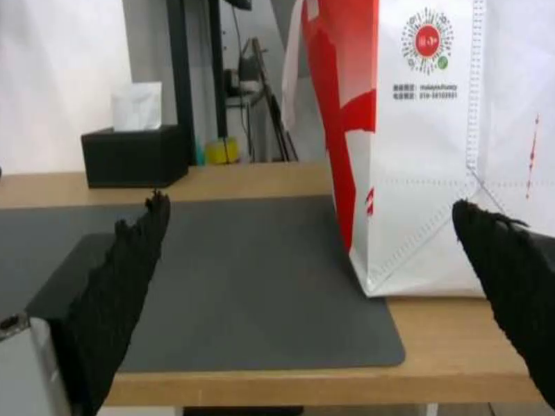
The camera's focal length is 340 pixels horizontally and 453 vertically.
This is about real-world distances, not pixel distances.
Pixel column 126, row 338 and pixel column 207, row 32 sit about 1434 millimetres from each other.
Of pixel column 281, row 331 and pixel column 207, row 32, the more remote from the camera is pixel column 207, row 32.
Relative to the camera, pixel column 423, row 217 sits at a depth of 341 millimetres.
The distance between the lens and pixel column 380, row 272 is 358 millimetres.
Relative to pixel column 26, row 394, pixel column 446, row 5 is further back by 248 millimetres.
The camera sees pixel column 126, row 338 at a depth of 95 millimetres.
